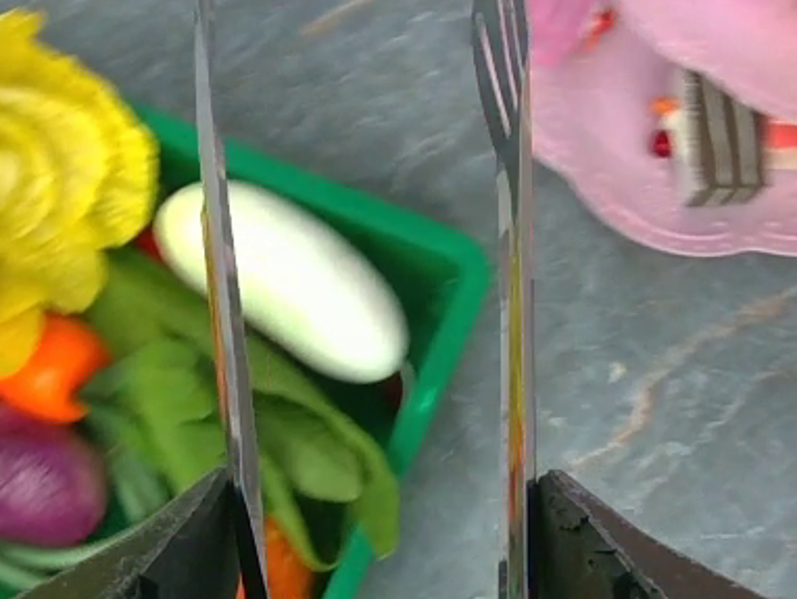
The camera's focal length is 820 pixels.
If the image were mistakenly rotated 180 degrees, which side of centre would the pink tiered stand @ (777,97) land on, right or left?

left

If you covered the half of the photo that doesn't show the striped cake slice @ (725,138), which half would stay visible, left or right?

right

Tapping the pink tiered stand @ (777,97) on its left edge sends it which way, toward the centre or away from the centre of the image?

away from the centre

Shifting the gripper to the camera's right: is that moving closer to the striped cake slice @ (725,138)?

yes

